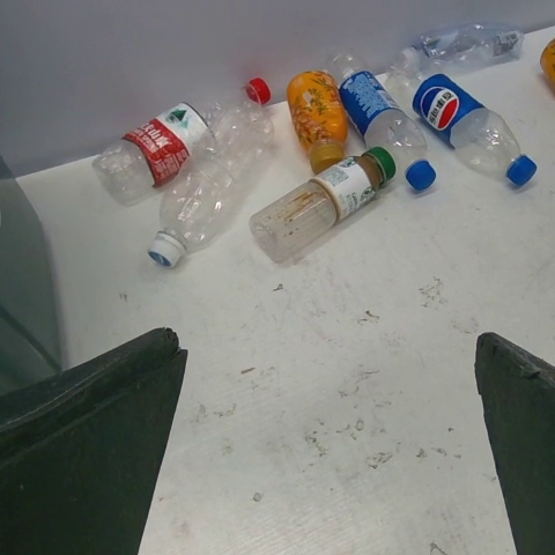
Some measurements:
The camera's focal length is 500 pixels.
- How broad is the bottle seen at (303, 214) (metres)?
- 0.051 m.
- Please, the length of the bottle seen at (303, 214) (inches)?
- 6.8 in.
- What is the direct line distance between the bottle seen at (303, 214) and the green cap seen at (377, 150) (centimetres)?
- 12.0 cm.
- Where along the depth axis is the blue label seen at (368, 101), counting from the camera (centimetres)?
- 58.3 cm.
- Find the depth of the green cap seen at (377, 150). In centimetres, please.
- 54.7 cm.
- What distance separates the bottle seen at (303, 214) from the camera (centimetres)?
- 49.6 cm.
